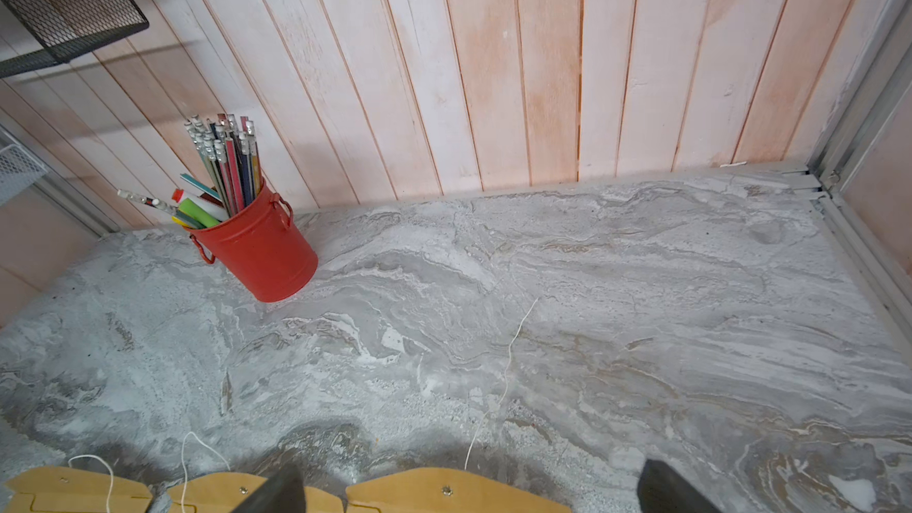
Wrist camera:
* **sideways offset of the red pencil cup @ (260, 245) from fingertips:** left by 25 cm
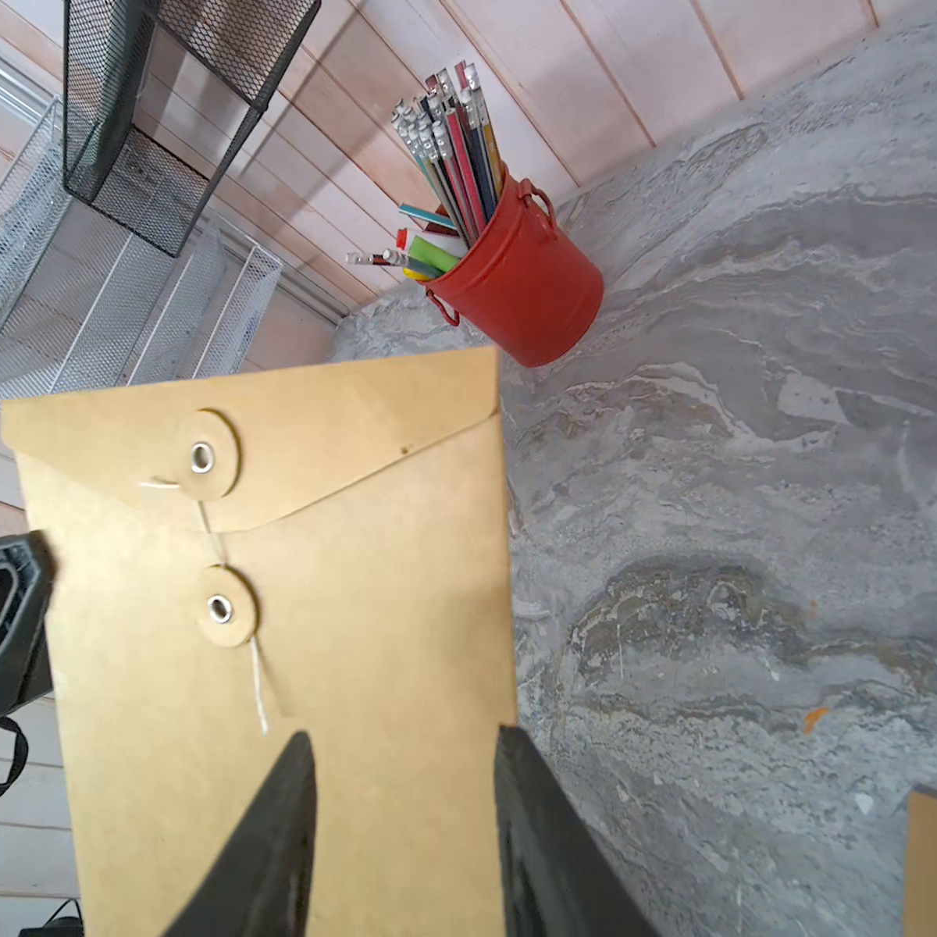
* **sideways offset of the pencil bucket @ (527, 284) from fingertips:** right by 8 cm
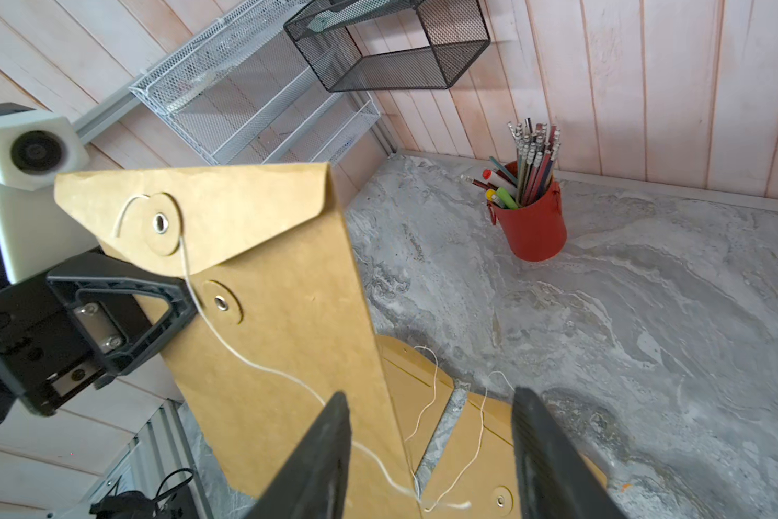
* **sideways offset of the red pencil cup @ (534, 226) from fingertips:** right by 14 cm
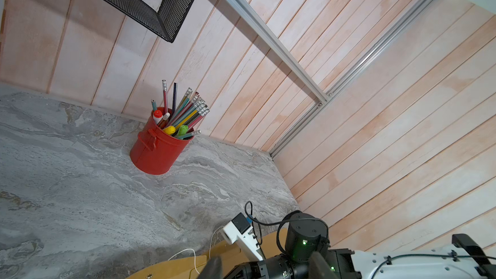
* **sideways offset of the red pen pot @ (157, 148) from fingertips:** left by 22 cm
